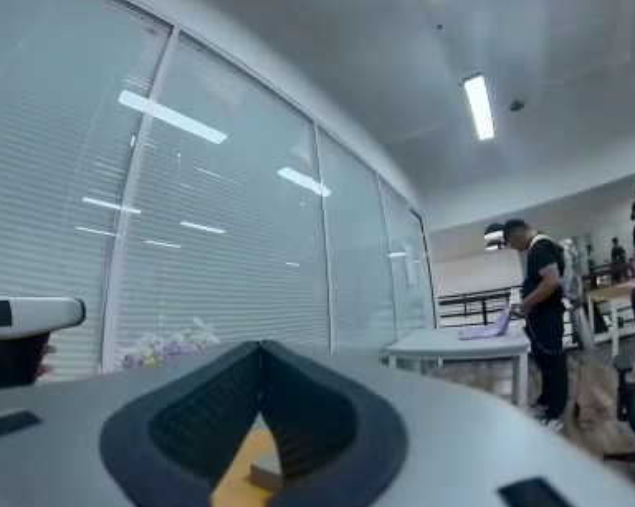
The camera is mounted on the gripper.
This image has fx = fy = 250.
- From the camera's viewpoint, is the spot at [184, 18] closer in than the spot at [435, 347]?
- yes
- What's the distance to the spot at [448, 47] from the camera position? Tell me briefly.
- Depth: 2.17 meters.
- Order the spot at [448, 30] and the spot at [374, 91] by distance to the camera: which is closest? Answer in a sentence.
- That's the spot at [448, 30].
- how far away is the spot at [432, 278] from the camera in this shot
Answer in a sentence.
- I'd say 3.59 meters.
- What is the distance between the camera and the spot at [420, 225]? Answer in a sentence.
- It's about 3.66 meters away.
